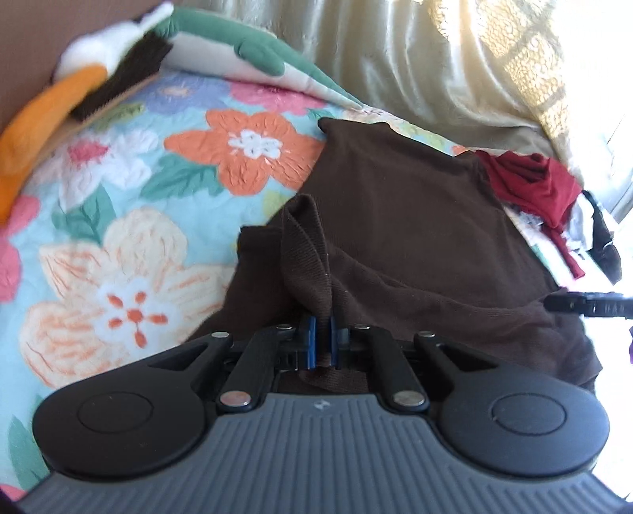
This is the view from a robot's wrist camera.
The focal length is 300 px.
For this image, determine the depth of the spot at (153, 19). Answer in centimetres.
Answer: 26.5 centimeters.
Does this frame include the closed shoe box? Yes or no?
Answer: No.
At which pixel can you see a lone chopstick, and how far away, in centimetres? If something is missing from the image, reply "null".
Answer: null
